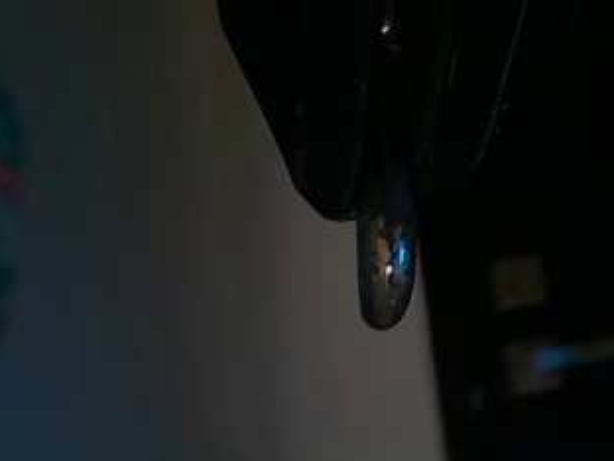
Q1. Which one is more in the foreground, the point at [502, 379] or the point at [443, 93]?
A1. the point at [443, 93]

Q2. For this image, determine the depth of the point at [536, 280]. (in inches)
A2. ~32.4 inches

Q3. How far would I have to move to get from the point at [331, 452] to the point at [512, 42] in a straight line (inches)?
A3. ~31.1 inches

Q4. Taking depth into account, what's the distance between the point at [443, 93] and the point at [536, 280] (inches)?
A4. ~30.7 inches

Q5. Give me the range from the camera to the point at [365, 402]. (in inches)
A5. ~32.5 inches

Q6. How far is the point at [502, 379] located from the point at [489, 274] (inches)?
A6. ~4.4 inches

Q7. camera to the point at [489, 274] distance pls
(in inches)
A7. ~32.8 inches

